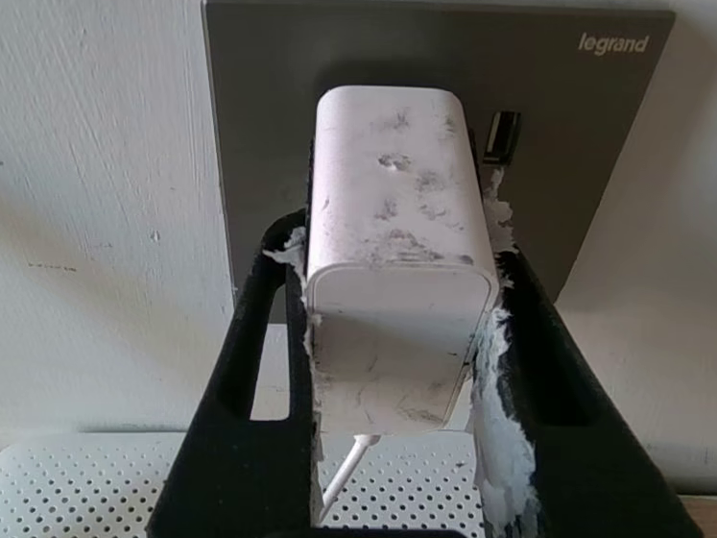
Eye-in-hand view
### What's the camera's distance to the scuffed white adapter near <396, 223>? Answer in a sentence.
The distance between the lens and the scuffed white adapter near <396, 223> is 4 in.

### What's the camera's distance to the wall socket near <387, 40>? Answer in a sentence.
The distance between the lens and the wall socket near <387, 40> is 5 in.

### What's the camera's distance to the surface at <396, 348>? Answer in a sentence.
The distance between the lens and the surface at <396, 348> is 4 in.

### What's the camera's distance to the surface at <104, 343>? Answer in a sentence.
The distance between the lens and the surface at <104, 343> is 7 in.

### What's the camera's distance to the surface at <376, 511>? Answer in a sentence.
The distance between the lens and the surface at <376, 511> is 8 in.

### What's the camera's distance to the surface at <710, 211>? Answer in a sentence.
The distance between the lens and the surface at <710, 211> is 6 in.

